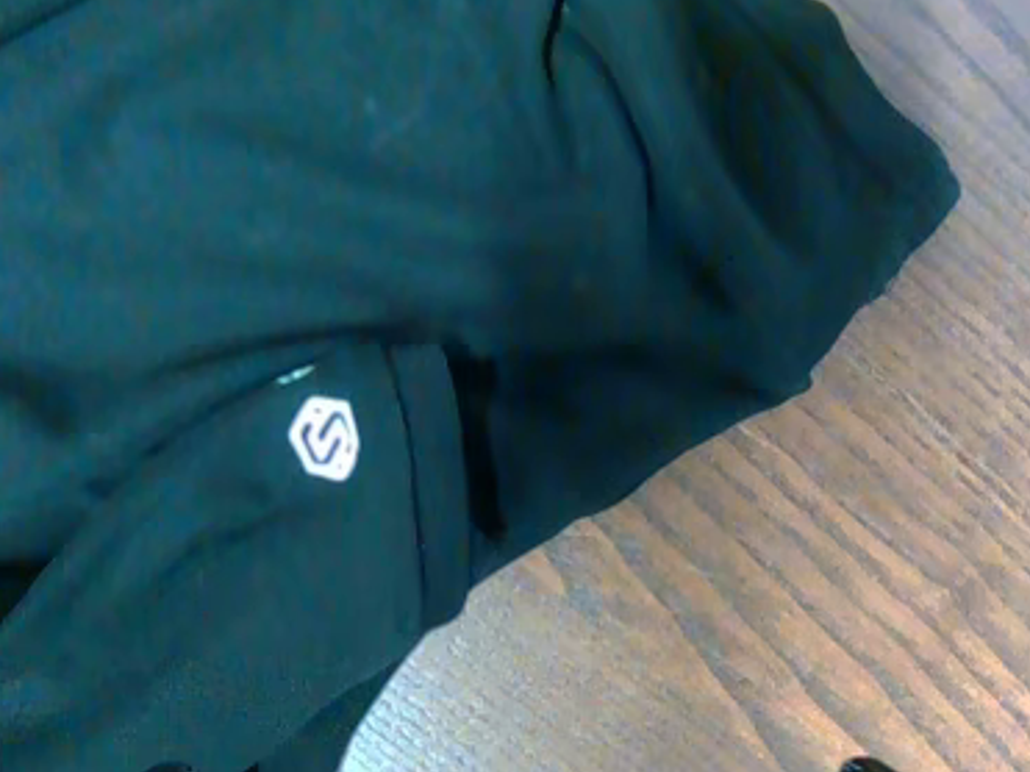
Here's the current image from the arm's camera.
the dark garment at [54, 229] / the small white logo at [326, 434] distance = 3.7 in
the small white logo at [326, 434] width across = 0.7 in
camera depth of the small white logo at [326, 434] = 8.2 in
